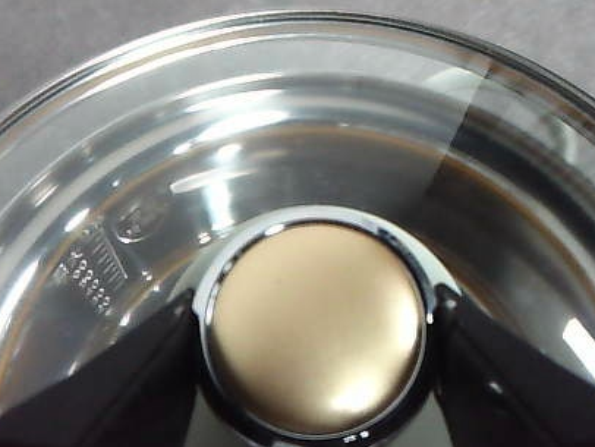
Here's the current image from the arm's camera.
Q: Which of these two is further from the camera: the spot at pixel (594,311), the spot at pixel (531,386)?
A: The spot at pixel (594,311)
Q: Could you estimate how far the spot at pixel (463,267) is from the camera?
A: 0.195 m
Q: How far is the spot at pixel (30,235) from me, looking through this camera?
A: 0.190 m
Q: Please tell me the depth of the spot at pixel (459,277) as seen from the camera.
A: 0.194 m
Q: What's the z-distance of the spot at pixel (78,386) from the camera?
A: 0.094 m
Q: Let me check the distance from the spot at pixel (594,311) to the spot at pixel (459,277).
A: 0.037 m
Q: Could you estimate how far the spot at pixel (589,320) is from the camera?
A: 0.183 m
